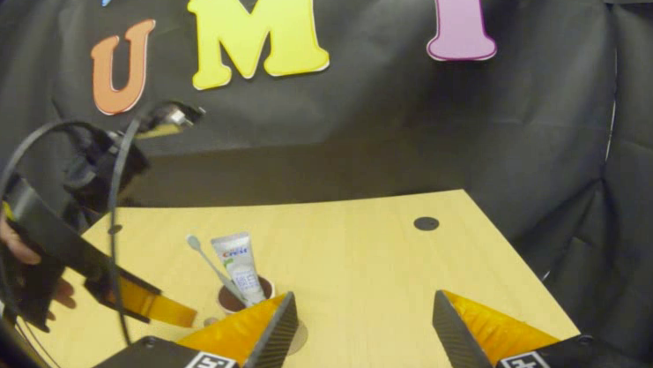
### Compute the depth of the spot at pixel (335, 5) in camera coordinates. In inches, please. A rough figure will do. Answer in JSON.
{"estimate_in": 19}

### How far off is the spot at pixel (447, 242) from the spot at pixel (225, 129), in inches? A rough figure will do. Answer in JSON.
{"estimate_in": 22}

### Between the spot at pixel (580, 71) and the spot at pixel (478, 340), what's the distance, in inches? A rough figure will do. Answer in JSON.
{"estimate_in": 28}

